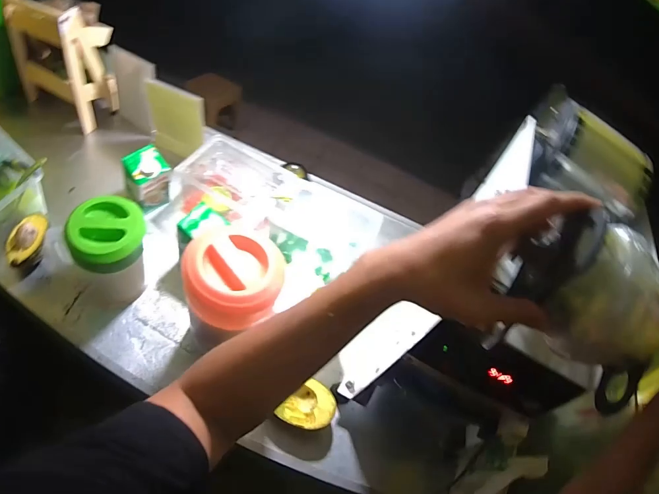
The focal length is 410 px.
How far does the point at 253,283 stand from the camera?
50.8cm

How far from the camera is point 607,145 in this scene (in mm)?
385

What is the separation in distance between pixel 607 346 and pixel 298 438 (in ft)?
1.594

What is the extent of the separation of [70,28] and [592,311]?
91.9cm

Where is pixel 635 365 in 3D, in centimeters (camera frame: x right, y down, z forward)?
(26.8, 11.2, 27.4)

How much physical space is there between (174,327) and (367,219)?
0.413 meters

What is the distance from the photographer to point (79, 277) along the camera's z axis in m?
0.661

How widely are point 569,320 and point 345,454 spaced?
0.464 metres

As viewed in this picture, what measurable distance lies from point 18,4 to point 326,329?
38.01 inches

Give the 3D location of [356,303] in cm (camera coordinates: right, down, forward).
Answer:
(2.0, 4.3, 30.8)

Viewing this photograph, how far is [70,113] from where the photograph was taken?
0.851 m

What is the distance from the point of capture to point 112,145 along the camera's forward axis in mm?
867

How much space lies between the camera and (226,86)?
7.282 feet

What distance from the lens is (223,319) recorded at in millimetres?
495

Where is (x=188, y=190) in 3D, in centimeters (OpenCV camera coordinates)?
(-28.1, -10.9, 77.3)

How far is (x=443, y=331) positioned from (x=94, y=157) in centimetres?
84.1

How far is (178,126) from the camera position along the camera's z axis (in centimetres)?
80.4

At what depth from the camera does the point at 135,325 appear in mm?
633
